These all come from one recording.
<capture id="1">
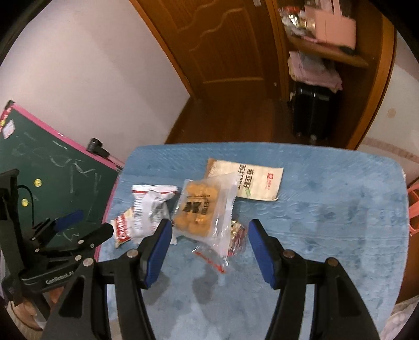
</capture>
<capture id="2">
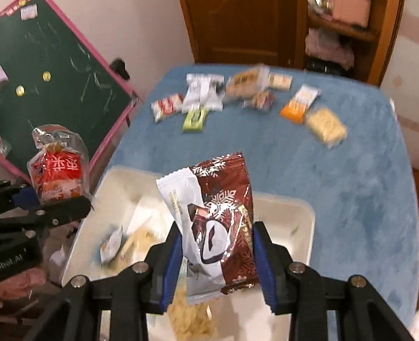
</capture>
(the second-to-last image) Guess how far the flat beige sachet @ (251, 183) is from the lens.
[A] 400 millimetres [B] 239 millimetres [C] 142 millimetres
B
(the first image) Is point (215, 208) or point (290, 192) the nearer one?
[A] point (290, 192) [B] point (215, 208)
B
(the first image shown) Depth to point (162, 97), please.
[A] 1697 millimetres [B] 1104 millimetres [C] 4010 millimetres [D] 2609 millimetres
B
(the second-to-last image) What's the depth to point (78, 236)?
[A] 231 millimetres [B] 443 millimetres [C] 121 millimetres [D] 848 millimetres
B
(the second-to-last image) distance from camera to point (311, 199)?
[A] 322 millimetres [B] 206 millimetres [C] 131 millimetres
B
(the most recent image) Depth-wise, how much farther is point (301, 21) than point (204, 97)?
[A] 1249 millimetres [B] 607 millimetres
B
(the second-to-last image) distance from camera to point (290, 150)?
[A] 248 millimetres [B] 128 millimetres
A
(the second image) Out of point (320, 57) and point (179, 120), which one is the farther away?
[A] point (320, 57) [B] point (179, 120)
A
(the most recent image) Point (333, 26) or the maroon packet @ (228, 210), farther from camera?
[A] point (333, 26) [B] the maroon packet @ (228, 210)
A
